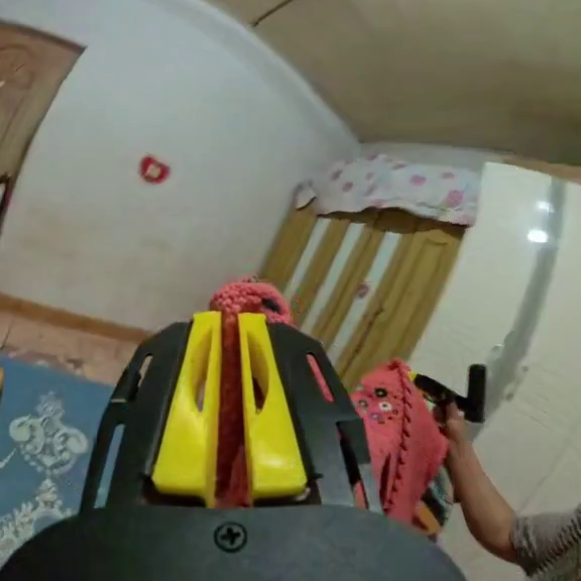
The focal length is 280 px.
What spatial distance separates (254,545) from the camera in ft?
0.131

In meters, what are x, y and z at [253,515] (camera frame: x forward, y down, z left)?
(0.046, 0.045, 0.005)

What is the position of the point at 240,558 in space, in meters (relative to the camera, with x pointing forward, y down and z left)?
(0.037, 0.049, 0.007)

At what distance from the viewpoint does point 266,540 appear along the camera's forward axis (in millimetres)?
41

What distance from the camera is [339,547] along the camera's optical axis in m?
0.042

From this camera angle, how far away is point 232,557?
3.7 centimetres

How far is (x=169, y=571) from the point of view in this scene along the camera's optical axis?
0.032 metres

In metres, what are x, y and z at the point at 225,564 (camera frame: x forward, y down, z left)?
(0.035, 0.050, 0.009)

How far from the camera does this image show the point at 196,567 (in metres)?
0.034

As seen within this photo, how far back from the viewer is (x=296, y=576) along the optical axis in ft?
0.117

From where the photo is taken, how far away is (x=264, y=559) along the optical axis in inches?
1.49

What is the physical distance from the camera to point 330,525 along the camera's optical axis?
46mm
